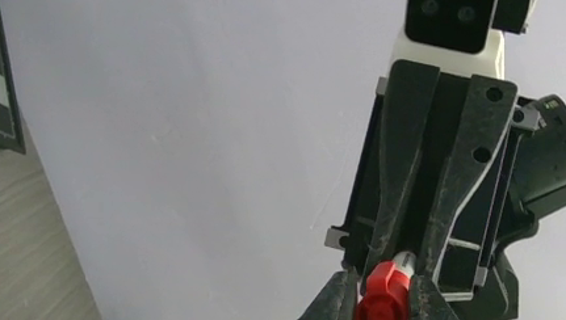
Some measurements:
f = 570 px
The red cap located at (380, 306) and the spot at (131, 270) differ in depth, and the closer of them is the red cap located at (380, 306).
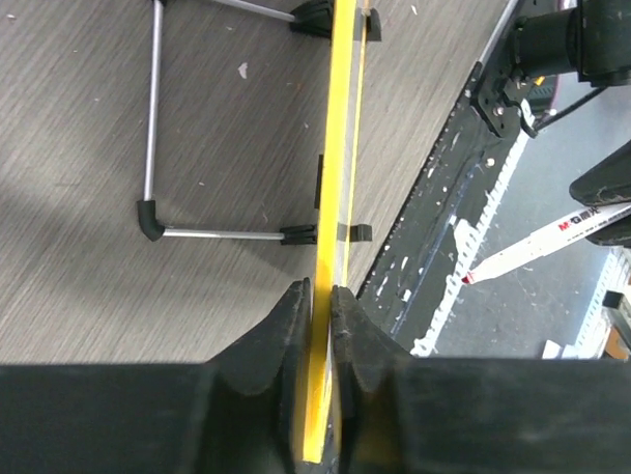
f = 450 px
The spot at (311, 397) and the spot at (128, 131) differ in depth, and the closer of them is the spot at (311, 397).
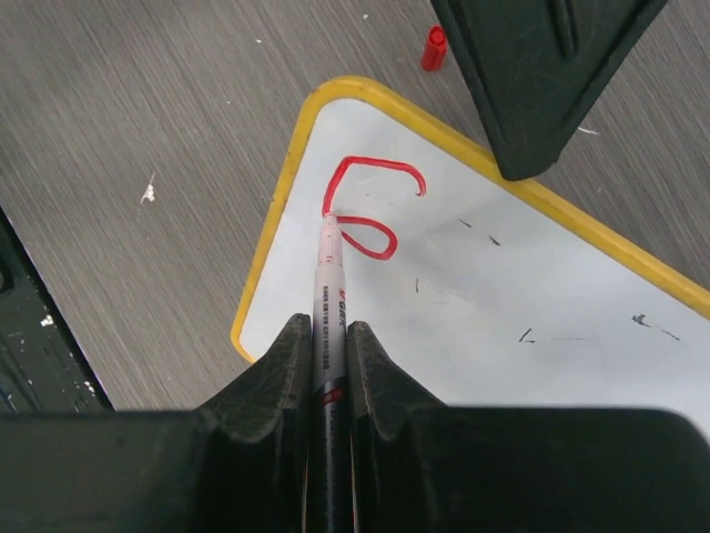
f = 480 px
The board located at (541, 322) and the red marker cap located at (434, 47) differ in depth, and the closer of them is the board.
